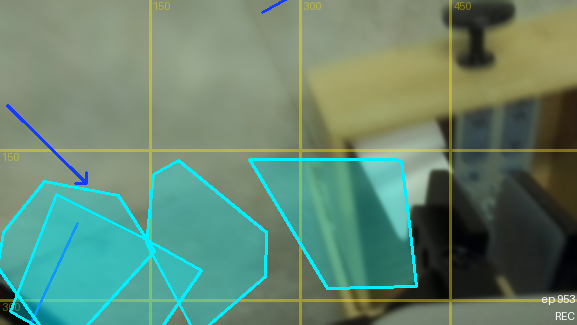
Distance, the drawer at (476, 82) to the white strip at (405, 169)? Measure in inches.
2.1
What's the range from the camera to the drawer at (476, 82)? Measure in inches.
8.3
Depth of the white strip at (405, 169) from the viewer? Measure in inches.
9.3
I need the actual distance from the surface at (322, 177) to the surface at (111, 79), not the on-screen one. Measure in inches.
6.8
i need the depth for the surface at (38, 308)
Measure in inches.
17.6
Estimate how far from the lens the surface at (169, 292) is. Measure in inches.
18.2
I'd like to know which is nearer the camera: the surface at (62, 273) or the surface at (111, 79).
surface at (111, 79)
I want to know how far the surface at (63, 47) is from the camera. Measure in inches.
12.4
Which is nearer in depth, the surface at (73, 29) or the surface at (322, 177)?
surface at (73, 29)
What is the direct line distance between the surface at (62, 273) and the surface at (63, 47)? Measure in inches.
8.6
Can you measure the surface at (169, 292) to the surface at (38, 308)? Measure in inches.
4.9
